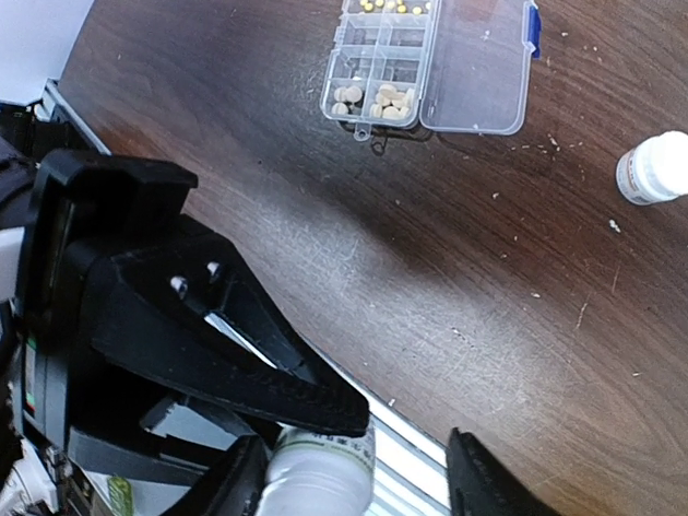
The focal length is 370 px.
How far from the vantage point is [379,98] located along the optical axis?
225mm

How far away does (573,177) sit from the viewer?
0.186m

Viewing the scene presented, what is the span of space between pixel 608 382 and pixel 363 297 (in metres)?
0.173

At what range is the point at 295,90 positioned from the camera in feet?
0.848

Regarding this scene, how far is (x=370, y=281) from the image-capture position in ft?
0.798

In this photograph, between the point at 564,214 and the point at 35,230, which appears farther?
the point at 564,214

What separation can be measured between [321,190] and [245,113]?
99 mm

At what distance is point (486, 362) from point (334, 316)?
10.7 centimetres

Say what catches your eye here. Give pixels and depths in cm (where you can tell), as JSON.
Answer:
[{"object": "dark wooden table", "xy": [487, 269], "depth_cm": 21.2}, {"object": "small white bottle", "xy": [318, 473], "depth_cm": 7.9}, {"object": "clear pill box", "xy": [476, 61]}]

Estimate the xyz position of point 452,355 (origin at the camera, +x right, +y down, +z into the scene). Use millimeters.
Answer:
(69, 62, 224)

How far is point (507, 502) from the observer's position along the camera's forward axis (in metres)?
0.057

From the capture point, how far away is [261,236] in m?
0.278

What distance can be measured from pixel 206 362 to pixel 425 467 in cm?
22.1

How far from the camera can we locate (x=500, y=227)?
207 mm

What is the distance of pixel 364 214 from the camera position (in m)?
0.243

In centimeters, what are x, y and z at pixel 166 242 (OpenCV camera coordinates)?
(-5.0, -0.4, 9.7)

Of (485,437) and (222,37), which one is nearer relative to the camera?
(485,437)

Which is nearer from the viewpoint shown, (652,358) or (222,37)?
(652,358)
